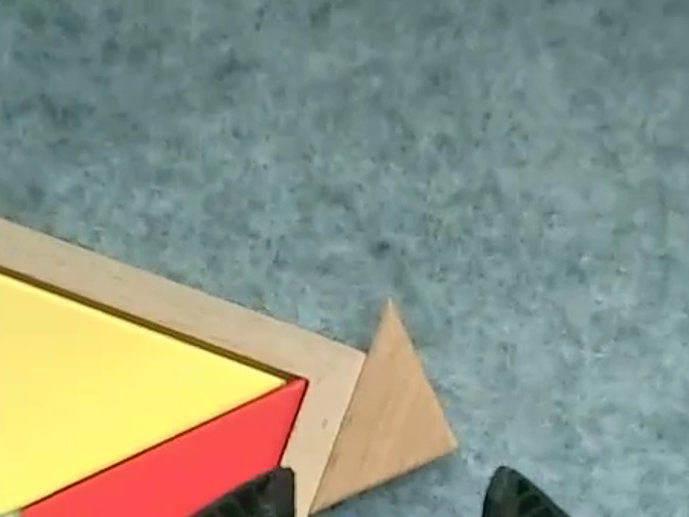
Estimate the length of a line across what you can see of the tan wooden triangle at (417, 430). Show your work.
Physical size: about 2.4 cm
Edges: (350, 406), (456, 444)
Size in pixels = sqrt((456 - 350)^2 + (444 - 406)^2) = 113 px
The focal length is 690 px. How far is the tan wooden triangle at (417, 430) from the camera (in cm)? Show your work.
Depth = focal length * physical size / size in pixels = 690 * 2.4 / 113 = 14.7 cm
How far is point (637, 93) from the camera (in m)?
0.151
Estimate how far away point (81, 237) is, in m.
0.158
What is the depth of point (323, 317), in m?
0.154
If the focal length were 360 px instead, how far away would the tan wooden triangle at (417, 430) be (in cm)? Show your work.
Depth = focal length * physical size / size in pixels = 360 * 2.4 / 113 = 7.6 cm
